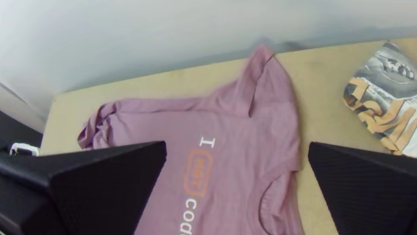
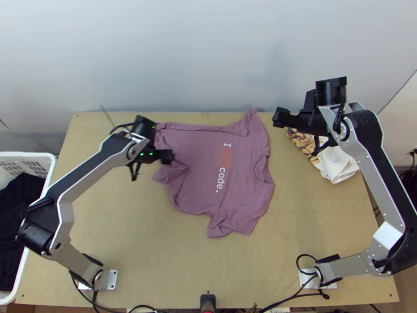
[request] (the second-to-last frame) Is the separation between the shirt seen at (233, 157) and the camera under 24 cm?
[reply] no
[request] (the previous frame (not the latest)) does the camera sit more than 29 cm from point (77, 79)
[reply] yes
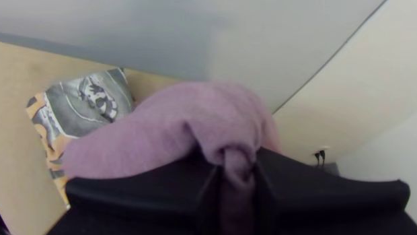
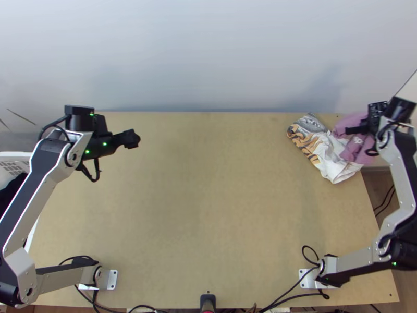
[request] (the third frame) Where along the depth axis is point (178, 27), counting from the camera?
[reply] 38.3 cm
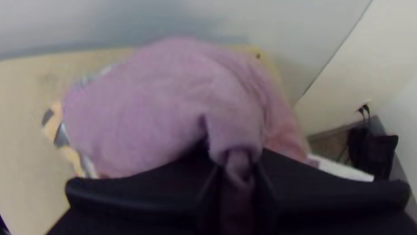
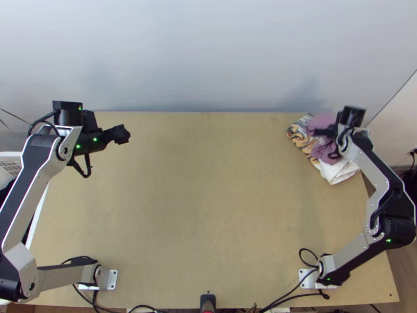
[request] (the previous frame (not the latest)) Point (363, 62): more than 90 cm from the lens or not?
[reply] no
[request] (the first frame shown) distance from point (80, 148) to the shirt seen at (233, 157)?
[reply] 44.7 cm
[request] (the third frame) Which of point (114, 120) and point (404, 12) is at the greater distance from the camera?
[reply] point (404, 12)
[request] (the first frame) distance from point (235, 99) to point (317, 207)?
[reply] 24.8 cm
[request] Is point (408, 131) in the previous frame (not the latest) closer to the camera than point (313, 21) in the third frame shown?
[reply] no
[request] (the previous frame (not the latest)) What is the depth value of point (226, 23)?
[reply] 36.0 cm
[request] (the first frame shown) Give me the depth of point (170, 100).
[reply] 50.7 cm
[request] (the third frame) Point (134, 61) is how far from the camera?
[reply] 43.8 cm
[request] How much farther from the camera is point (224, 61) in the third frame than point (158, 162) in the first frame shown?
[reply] 37.1 cm
